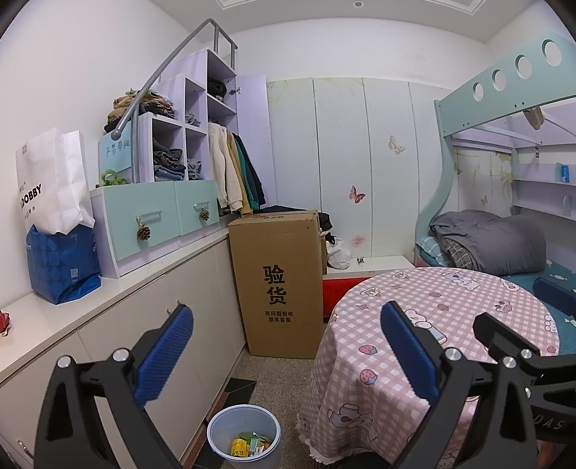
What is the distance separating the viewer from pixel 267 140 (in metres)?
1.644

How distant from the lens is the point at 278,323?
3.978ft

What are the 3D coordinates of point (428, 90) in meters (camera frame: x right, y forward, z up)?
(1.172, 1.400, 1.199)

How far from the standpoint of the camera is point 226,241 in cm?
116.5

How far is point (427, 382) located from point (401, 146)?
1.860 meters

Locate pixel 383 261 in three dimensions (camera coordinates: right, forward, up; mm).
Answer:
(713, 1631, -200)

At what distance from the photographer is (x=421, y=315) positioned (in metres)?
0.413

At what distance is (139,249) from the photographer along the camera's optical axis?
0.684 meters

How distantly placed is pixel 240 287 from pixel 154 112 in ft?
3.132

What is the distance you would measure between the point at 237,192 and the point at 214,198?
14.1 cm

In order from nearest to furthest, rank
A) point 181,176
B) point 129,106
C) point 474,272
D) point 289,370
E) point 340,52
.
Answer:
point 474,272 < point 129,106 < point 181,176 < point 289,370 < point 340,52

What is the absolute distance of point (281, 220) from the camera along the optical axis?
43.04 inches

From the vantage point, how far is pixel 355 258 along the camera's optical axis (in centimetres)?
178.9

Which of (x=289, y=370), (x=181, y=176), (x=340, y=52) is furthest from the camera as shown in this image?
(x=340, y=52)

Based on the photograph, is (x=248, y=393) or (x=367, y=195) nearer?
(x=248, y=393)

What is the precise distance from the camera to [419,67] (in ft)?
4.483

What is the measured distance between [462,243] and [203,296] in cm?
142.2

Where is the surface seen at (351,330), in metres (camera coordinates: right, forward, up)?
(0.121, 0.407, -0.182)

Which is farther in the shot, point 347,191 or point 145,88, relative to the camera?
point 347,191

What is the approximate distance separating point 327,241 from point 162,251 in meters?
1.096

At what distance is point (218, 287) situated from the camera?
106.1 cm

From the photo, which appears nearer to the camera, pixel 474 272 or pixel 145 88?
pixel 474 272

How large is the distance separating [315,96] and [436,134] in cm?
101.7
